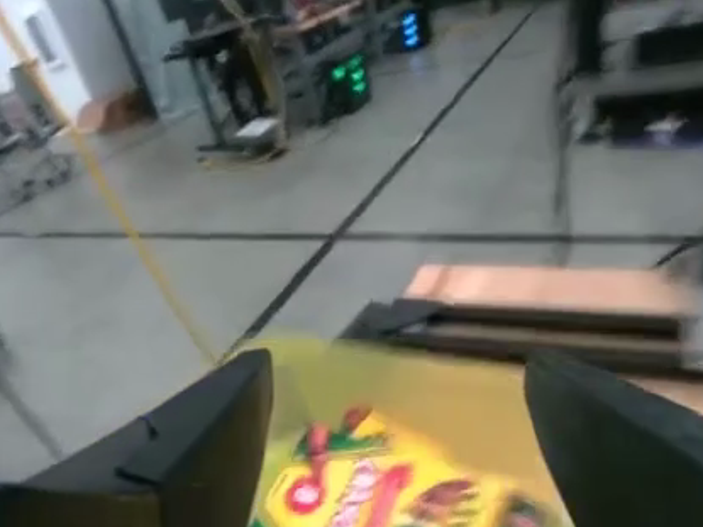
<question>At what distance from the camera does the point at (129, 7) appear, in m? Tell me briefly.</question>
<answer>Estimated at 4.87 m.</answer>
<question>Figure out whether the point at (431, 219) or the point at (510, 504) is nearer the camera. Tell me briefly.</question>
<answer>The point at (510, 504) is the nearer one.</answer>
<question>From where the camera stands, is the point at (92, 339) or the point at (231, 17) closer? Tell me briefly.</question>
<answer>I'd say the point at (92, 339).</answer>
<question>Camera distance of the point at (227, 392), in m? Tell me briefly.</question>
<answer>It's roughly 0.08 m from the lens.</answer>
<question>For this image, determine the depth of the point at (622, 78). Use m. Tell me briefly.</question>
<answer>I'd say 0.79 m.</answer>
